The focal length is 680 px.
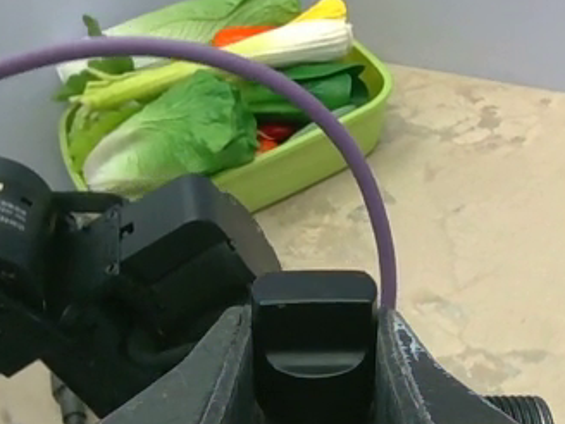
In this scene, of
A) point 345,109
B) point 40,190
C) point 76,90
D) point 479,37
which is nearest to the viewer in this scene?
point 40,190

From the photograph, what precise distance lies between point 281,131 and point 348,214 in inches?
5.28

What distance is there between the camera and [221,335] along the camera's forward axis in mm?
125

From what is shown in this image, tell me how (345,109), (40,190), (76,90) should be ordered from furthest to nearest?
(76,90)
(345,109)
(40,190)

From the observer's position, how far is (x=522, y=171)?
69.9 cm

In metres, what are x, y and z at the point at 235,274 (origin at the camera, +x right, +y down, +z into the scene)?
(-0.020, 0.027, 0.291)

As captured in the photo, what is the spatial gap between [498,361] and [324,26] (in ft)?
1.329

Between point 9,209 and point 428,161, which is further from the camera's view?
point 428,161

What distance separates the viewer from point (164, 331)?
0.996ft

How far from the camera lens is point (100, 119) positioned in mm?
708

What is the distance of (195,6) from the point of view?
2.708 feet

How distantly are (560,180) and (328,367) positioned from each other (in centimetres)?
61.5

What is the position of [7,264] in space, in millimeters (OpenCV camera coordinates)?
(-104, 20, 261)

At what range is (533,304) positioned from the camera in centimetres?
56.9

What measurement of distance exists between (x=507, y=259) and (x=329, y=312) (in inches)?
20.64

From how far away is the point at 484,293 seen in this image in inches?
23.19

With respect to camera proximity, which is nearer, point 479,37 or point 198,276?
point 198,276

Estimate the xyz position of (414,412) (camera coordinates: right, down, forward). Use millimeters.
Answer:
(17, 26, 87)

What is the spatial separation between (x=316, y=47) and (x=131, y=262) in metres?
0.506

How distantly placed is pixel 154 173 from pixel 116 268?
0.376m

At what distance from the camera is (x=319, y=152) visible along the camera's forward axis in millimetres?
708

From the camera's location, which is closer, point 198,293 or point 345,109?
point 198,293

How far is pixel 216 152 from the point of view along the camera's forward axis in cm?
62.7
